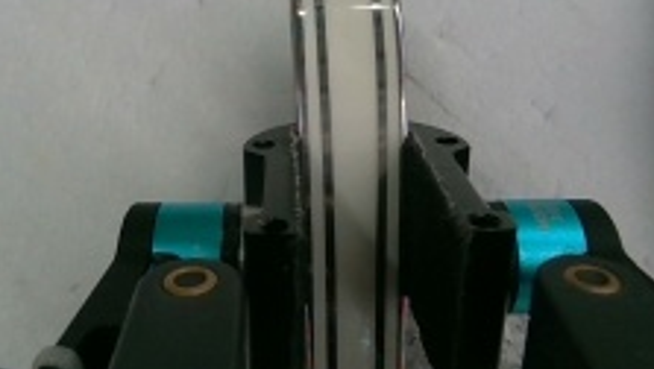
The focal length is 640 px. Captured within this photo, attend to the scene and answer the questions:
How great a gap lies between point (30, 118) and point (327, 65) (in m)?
0.063

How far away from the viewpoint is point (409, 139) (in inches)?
3.52

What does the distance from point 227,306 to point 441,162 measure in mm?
35

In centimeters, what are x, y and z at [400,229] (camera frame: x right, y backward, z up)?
(1.0, -8.7, -0.6)

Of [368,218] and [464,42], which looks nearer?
[368,218]

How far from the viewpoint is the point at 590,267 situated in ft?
0.233

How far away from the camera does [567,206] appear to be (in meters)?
0.084

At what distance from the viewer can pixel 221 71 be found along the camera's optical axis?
0.119m

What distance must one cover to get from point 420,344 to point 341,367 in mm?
15

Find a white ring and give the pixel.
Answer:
(344, 68)

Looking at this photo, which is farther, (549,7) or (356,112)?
(549,7)

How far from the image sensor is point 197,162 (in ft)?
0.378

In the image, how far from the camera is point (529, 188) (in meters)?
0.117

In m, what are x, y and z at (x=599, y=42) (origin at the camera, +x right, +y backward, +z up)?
(0.052, -0.124, 0.027)

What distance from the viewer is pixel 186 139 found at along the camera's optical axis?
11.6 cm

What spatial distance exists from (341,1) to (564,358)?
0.169 ft

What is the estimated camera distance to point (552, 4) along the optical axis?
0.125 metres

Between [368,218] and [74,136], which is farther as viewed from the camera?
[74,136]
